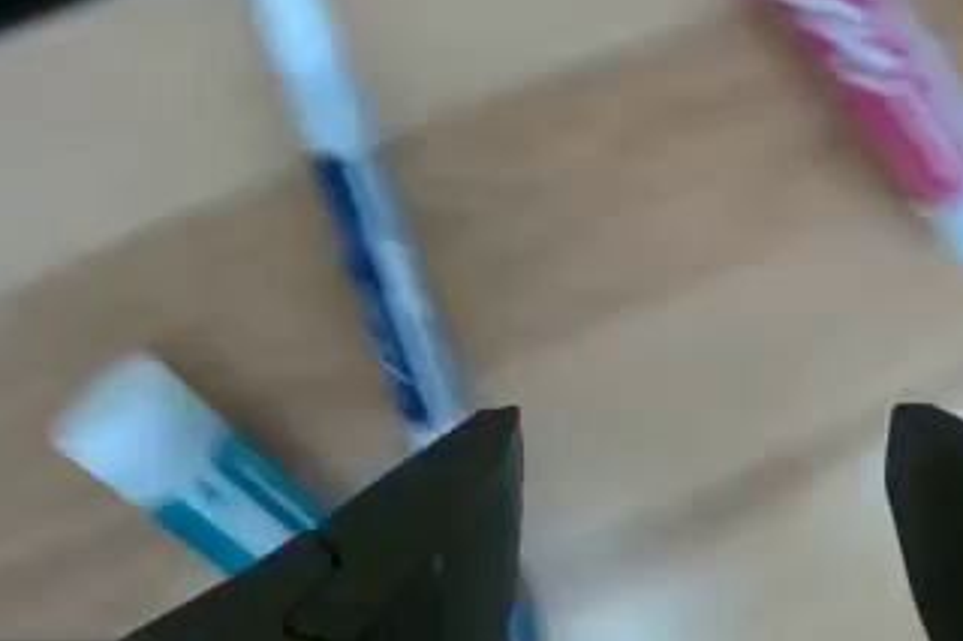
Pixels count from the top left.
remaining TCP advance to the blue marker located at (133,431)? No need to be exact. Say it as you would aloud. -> Three centimetres.
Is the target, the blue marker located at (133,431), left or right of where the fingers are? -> Left.
